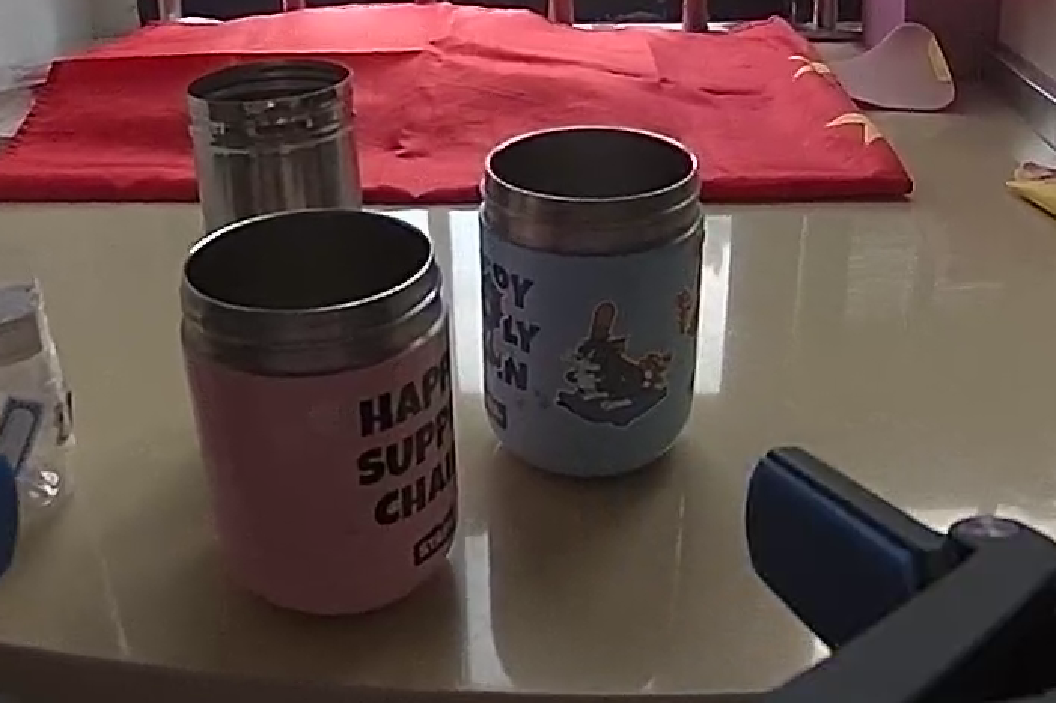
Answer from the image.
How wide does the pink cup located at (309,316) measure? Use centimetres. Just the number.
7.8

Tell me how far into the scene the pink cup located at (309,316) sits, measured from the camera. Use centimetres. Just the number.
30.6

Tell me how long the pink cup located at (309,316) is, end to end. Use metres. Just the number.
0.133

